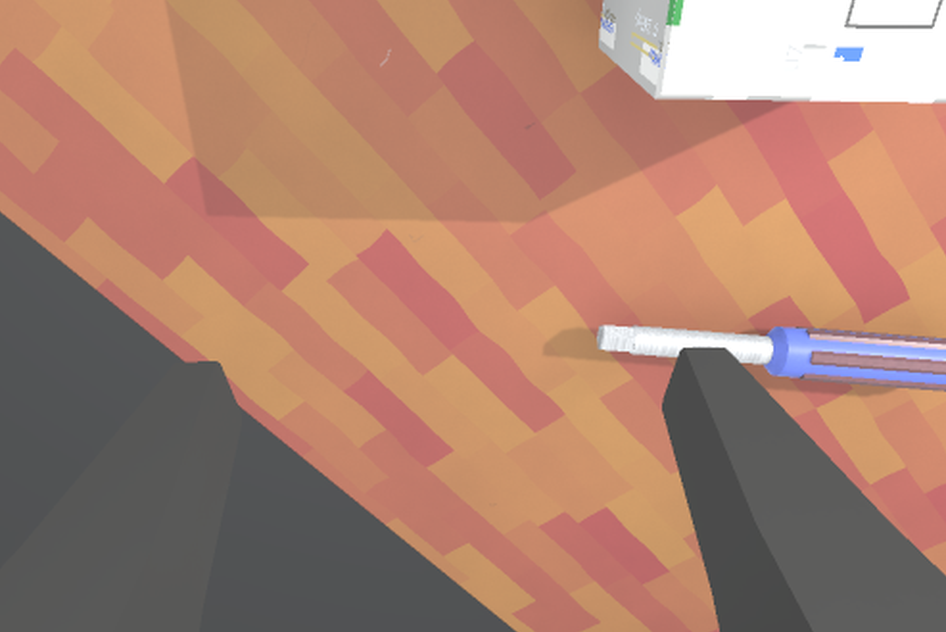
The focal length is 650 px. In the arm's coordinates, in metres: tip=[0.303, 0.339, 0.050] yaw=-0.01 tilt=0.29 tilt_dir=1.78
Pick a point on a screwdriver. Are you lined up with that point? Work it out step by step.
Screwdriver: at (820, 354)
Spot straight below the gripper: (464, 211)
Error right in the image ≈ 0.106 m
Error up in the image ≈ -0.040 m
Image right, in the arm's axes = (cos(yaw), sin(yaw)) = (cos(-0.01), sin(-0.01)) = (1.000, -0.010)
Image up, in the arm's axes = (-sin(yaw), cos(yaw)) = (0.010, 1.000)
Move = error right · image right + error up · image up = 0.106 · (1.000, -0.010) + (-0.040) · (0.010, 1.000) = (0.106, -0.041) m
New position = tip + move = (0.303, 0.339) + (0.106, -0.041) = (0.409, 0.298) m
Distance to move = √(0.106² + (-0.041)²) = 0.114 m
Lined up (within 0.02 m)? 0.114 ≥ 0.02, so no
